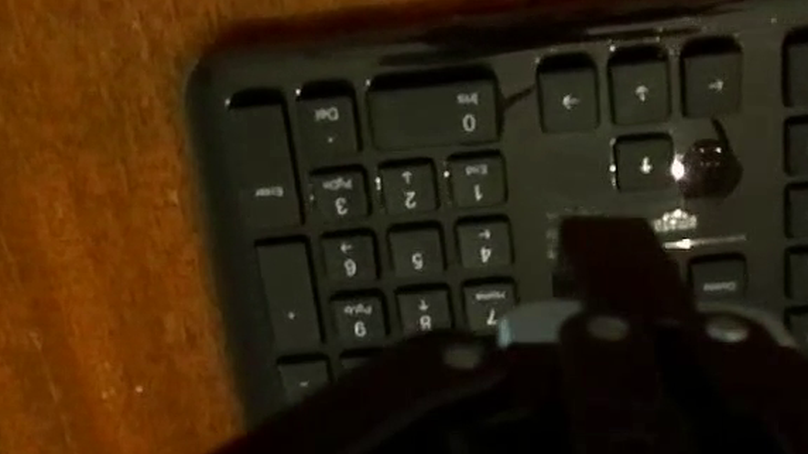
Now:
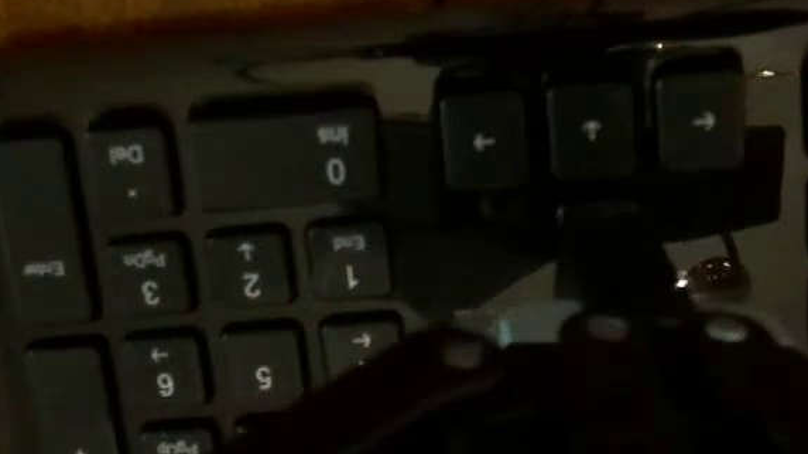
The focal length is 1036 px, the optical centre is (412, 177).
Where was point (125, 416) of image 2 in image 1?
[320, 289]
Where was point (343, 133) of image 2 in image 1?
[474, 97]
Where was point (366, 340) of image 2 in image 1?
[487, 234]
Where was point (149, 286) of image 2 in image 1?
[340, 201]
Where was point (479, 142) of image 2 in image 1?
[567, 101]
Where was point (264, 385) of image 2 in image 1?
[417, 266]
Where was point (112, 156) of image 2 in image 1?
[316, 115]
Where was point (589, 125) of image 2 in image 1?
[640, 89]
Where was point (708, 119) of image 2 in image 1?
[718, 84]
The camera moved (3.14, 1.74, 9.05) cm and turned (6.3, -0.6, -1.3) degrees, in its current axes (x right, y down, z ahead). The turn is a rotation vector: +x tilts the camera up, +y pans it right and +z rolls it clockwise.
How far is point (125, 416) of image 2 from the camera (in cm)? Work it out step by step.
Same point in image 1: (320, 289)
Lens distortion: small
Corrected for the turn = (320, 289) rotated by (-6.3, 0.6, 1.3) degrees = (326, 404)
Parallax in x = 326 − 125 = 201 px
Pixels from centre = 326 − 412 = -86 px
Depth = (focal length × move right − pixels from centre × move ahead) ÷ parallax = (1036 × 3.14 − (-86) × 9.05) ÷ 201 = (3253.04 − (-778.3)) ÷ 201 = 4031.34 ÷ 201 = 20.1 cm
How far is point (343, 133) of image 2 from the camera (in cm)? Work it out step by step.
Same point in image 1: (474, 97)
Lens distortion: small
Corrected for the turn = (474, 97) rotated by (-6.3, 0.6, 1.3) degrees = (485, 213)
Parallax in x = 485 − 343 = 142 px
Pixels from centre = 485 − 412 = 73 px
Depth = (focal length × move right − pixels from centre × move ahead) ÷ parallax = (1036 × 3.14 − 73 × 9.05) ÷ 142 = (3253.04 − 660.65) ÷ 142 = 2592.39 ÷ 142 = 18.3 cm
